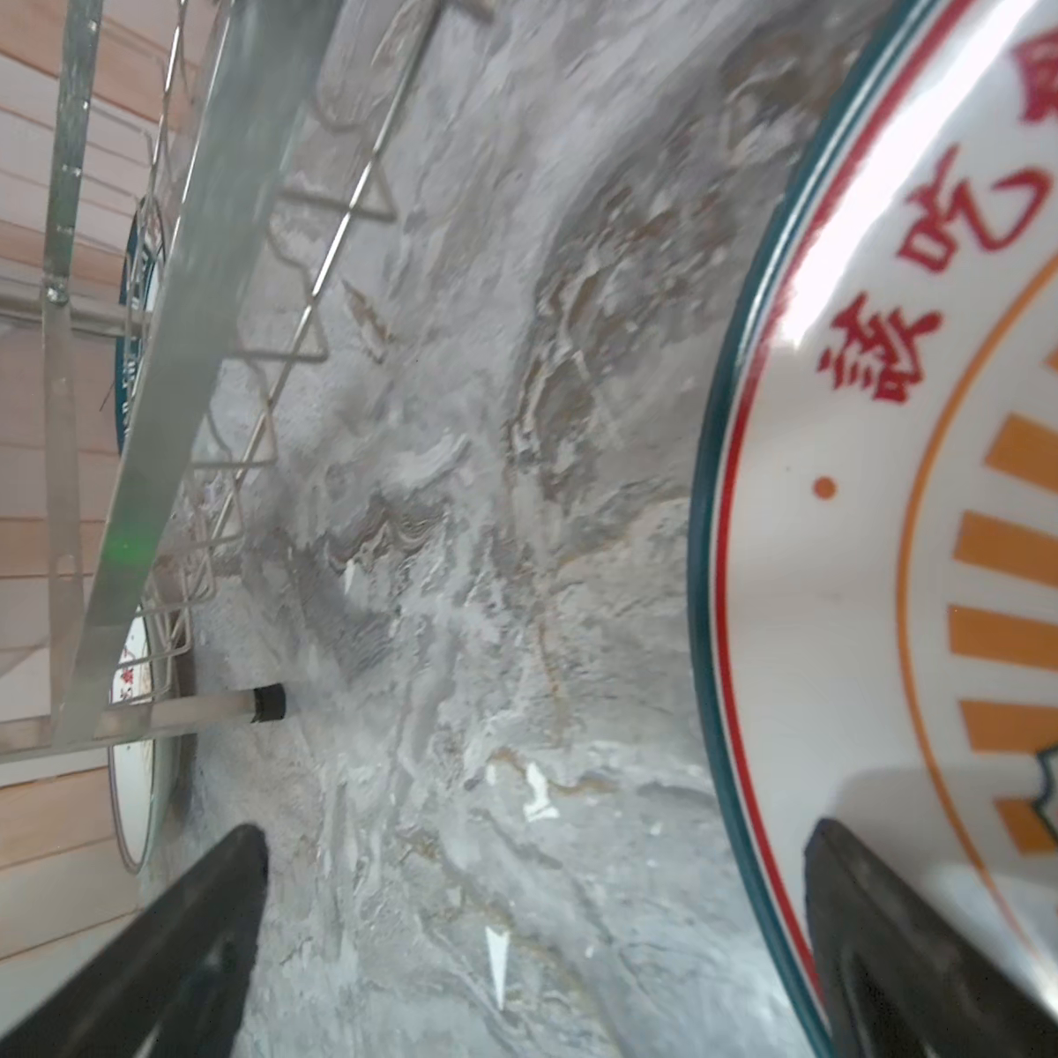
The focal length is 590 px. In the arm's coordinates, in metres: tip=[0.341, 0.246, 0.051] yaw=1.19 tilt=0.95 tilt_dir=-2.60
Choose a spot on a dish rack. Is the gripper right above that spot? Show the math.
Dish rack: at (236, 119)
Where the gripper would land: (688, 793)
Error right in the image ≈ -0.015 m
Error up in the image ≈ 0.101 m
Image right, in the arm's axes = (cos(yaw), sin(yaw)) = (cos(1.19), sin(1.19)) = (0.372, 0.928)
Image up, in the arm's axes = (-sin(yaw), cos(yaw)) = (-0.928, 0.372)
Move = error right × image right + error up × image up = -0.015 × (0.372, 0.928) + 0.101 × (-0.928, 0.372) = (-0.099, 0.024) m
Goal = tip + move = (0.341, 0.246) + (-0.099, 0.024) = (0.242, 0.270) m
Distance to move = √((-0.099)² + 0.024²) = 0.102 m
Lined up (within 0.02 m)? 0.102 ≥ 0.02, so no
